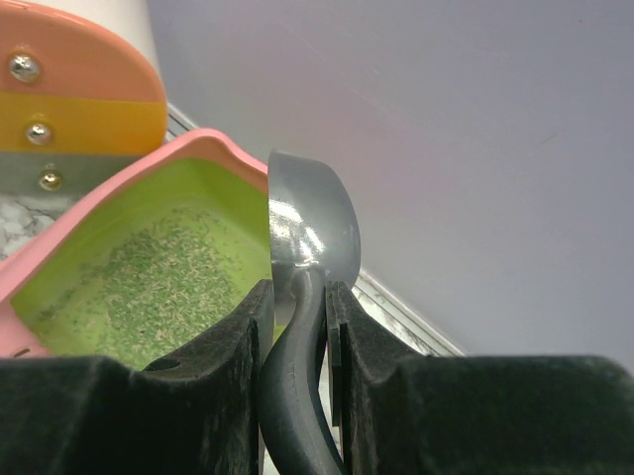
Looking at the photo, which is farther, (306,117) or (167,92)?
(167,92)

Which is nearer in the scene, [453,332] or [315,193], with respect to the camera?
[315,193]

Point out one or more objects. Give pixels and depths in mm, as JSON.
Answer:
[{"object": "cream-and-orange cylinder", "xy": [79, 79], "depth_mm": 336}, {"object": "grey metal scoop", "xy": [311, 223], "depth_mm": 162}]

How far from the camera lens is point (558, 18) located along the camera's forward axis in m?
0.299

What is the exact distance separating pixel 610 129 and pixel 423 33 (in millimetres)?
182

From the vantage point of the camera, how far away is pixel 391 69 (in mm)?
395

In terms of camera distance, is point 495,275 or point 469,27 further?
point 495,275

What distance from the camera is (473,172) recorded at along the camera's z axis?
0.420 metres

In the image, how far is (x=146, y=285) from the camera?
458 mm

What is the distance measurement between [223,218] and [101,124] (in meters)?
0.202

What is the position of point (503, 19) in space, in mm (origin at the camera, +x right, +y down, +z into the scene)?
(152, -181, 318)

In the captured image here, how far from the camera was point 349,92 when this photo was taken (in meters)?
0.438

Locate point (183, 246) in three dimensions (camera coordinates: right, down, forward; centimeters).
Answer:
(-17.4, 1.0, 50.3)

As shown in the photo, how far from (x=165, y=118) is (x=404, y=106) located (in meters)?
0.253

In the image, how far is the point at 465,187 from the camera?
437 millimetres

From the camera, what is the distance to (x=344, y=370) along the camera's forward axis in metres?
0.088

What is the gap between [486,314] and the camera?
54.8 cm

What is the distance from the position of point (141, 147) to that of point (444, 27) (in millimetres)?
331
